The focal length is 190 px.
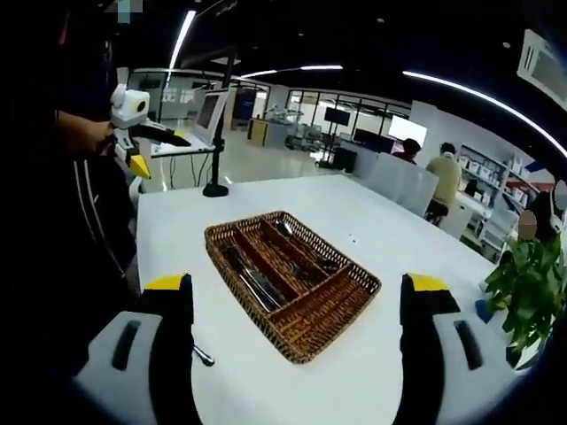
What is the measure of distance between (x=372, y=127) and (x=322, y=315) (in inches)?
240.88

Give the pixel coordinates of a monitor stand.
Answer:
(216, 133)

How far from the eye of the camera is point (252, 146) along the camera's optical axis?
17.598ft

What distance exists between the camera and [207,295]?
296 mm

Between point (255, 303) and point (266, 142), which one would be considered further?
point (266, 142)

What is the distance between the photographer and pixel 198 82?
15.389 ft

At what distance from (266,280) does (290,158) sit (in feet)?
15.633

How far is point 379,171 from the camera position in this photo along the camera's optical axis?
1.120 meters

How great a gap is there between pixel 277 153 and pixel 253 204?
4667mm

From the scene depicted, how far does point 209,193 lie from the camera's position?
2.084ft

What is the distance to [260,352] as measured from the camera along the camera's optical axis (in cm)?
21.8

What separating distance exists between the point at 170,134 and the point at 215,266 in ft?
0.980

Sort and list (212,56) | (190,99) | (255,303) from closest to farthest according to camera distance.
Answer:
(255,303), (212,56), (190,99)

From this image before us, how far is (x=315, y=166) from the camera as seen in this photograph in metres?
4.758

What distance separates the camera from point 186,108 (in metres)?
4.836

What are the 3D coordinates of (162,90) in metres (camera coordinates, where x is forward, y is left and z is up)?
(4.144, 4.150, 3.394)

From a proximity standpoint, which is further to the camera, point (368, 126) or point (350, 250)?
point (368, 126)

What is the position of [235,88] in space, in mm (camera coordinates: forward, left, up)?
(5398, 1976, 3732)
